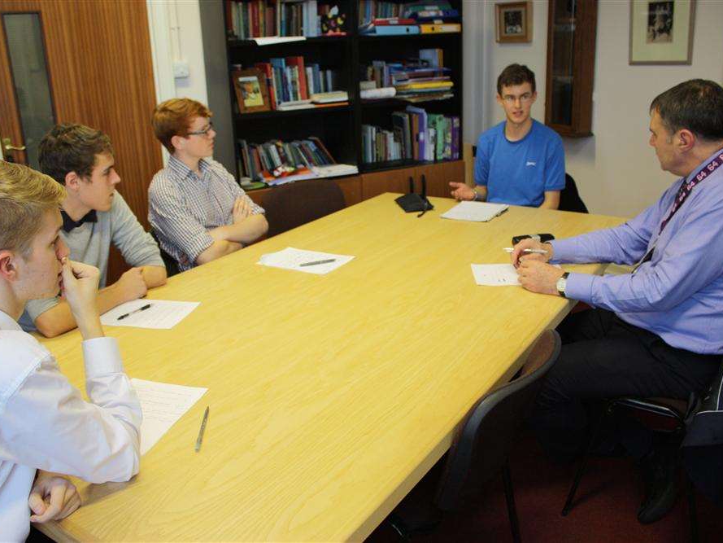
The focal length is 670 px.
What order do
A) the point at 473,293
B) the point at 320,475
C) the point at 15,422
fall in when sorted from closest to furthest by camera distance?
the point at 15,422 < the point at 320,475 < the point at 473,293

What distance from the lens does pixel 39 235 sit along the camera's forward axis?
3.86ft

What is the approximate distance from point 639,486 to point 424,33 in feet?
10.8

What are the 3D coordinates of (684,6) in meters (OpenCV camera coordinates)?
(1.73, -1.43, 3.67)

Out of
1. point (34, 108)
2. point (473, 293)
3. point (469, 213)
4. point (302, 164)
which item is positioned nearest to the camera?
point (473, 293)

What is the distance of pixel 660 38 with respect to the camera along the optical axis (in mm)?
3848

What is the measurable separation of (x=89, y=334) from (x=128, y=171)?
2.62 m

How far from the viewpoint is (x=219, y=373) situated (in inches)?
65.6

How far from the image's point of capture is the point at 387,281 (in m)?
2.25

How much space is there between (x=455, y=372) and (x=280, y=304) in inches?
26.9

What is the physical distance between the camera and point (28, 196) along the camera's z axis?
116cm

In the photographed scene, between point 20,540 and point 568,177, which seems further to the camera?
point 568,177

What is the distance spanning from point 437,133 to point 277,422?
3.74m

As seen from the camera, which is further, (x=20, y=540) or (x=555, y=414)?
(x=555, y=414)

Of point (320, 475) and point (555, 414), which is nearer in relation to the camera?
point (320, 475)

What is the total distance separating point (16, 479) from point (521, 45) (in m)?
4.39

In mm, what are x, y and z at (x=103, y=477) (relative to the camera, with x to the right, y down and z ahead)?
(-459, 366, 1189)

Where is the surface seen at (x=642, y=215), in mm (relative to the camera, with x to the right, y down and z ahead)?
(1014, -202, 2457)

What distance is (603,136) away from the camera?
432cm

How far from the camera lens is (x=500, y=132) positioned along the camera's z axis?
3.53m

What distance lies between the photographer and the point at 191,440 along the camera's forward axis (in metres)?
1.39

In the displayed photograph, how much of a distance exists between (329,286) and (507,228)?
940 millimetres

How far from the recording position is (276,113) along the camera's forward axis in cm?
419
